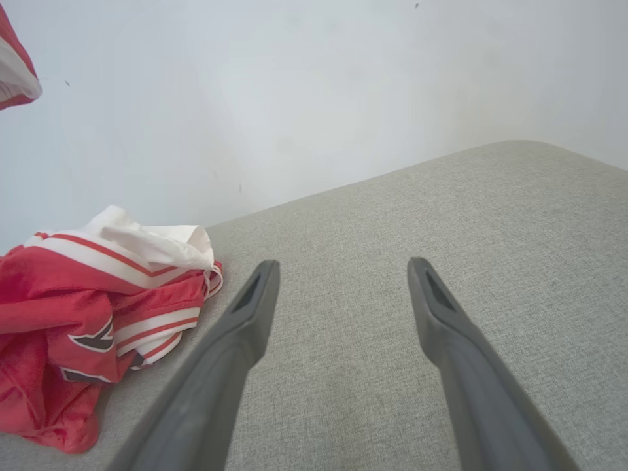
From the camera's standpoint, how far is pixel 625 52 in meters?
0.523

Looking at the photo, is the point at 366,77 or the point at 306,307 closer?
the point at 306,307

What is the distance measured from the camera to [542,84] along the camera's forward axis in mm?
556

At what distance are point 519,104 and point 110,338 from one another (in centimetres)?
70.4

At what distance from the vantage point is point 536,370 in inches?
6.02

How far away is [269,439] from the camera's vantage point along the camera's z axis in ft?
0.570

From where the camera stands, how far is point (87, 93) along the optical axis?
0.581m

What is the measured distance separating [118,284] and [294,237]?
0.585 feet

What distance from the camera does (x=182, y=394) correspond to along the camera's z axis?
0.065m

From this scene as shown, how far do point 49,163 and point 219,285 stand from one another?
20.79 inches

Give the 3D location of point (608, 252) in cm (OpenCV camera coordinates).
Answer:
(21.3, 1.1, 20.2)

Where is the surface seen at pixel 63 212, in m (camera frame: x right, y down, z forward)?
(-0.475, -0.042, 0.669)

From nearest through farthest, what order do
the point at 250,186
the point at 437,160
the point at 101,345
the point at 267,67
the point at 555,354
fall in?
the point at 555,354, the point at 101,345, the point at 437,160, the point at 267,67, the point at 250,186

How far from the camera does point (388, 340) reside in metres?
0.201

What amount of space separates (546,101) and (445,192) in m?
0.422

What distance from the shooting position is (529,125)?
58.8 centimetres

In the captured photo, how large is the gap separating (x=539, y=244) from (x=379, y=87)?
43.7 centimetres

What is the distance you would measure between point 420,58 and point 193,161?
17.37 inches

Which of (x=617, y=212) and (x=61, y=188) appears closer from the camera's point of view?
(x=617, y=212)

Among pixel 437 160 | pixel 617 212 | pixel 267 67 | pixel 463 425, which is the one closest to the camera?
pixel 463 425

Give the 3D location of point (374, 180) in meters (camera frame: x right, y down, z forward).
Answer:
(0.087, -0.077, 0.452)

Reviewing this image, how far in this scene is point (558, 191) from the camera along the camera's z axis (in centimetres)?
28.7
